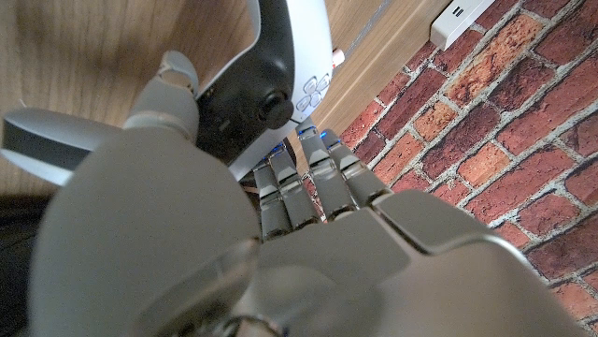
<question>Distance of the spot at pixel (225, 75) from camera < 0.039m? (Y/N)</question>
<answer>N</answer>
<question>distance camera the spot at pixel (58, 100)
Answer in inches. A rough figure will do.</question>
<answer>6in</answer>
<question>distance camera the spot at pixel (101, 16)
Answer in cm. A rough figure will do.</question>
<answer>14cm</answer>
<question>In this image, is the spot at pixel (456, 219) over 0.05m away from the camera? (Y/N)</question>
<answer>Y</answer>
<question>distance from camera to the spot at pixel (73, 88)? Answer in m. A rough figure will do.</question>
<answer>0.16m</answer>
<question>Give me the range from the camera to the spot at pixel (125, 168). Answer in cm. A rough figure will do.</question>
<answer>5cm</answer>
